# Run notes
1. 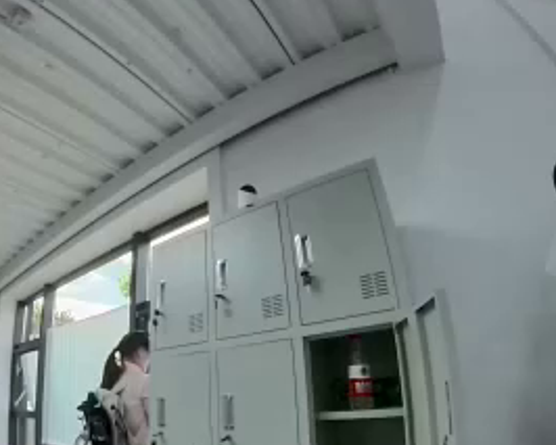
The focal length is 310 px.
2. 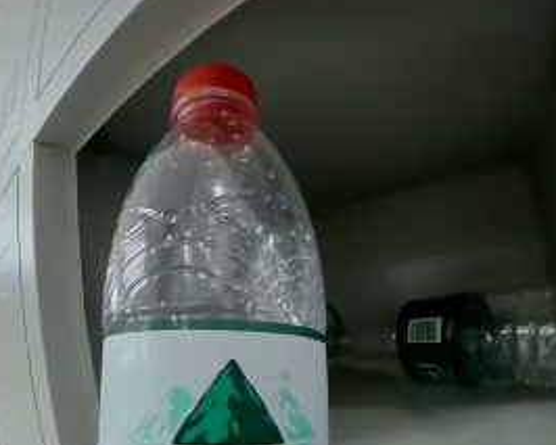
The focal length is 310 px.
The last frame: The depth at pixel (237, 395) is 0.05 m.
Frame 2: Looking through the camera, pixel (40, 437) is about 0.12 m away.
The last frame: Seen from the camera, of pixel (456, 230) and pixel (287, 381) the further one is pixel (456, 230).
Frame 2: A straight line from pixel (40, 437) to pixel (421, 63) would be 0.33 m long.
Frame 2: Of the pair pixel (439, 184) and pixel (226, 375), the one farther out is pixel (439, 184).
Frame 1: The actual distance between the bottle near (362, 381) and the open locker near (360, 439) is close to 0.35 m.
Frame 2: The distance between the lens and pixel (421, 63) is 0.20 m.
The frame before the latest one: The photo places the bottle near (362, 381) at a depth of 0.79 m.
